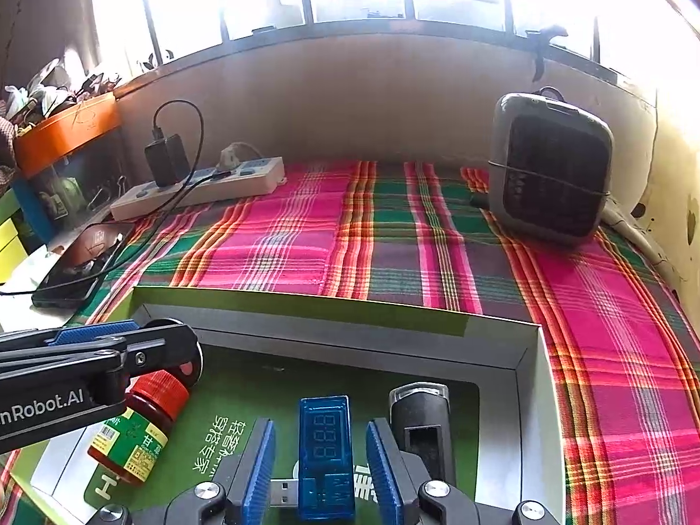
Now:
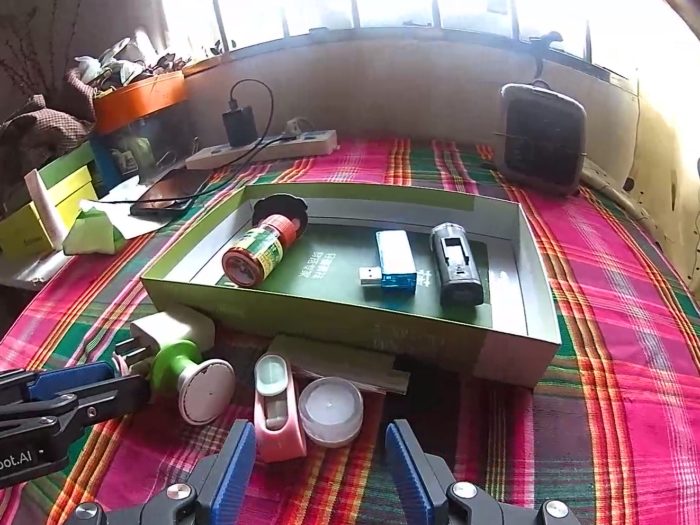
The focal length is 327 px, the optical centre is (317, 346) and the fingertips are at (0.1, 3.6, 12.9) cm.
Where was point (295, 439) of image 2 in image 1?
out of view
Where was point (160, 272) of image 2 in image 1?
[24, 473]
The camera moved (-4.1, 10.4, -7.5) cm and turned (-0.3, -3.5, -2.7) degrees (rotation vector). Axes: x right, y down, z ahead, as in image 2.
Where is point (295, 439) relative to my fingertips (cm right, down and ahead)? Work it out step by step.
In image 1: out of view, so can't triangulate
Estimated depth: about 12.6 cm
Right of the camera = (x - centre x) * depth / focal length = (295 - 317) * 12.6 / 327 = -0.8 cm
Down from the camera = (y - centre y) * depth / focal length = (439 - 346) * 12.6 / 327 = 3.6 cm
From the fingertips = (right, down, depth) - fingertips = (-0.8, 3.6, 12.6) - (0.1, 3.6, 12.9) = (-0.9, 0.0, -0.3) cm
Would the fingertips close on that exact spot? yes
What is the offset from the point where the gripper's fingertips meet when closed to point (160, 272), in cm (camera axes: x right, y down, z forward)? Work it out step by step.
In image 1: (24, 473)
Lens distortion: too large to triangulate
Estimated depth: about 20.3 cm
Right of the camera: about -10.8 cm
Down from the camera: about -5.1 cm
From the fingertips = (right, down, depth) - fingertips = (-10.8, -5.1, 20.3) - (0.1, 3.6, 12.9) = (-10.9, -8.7, 7.4) cm
Would the fingertips close on that exact spot? no
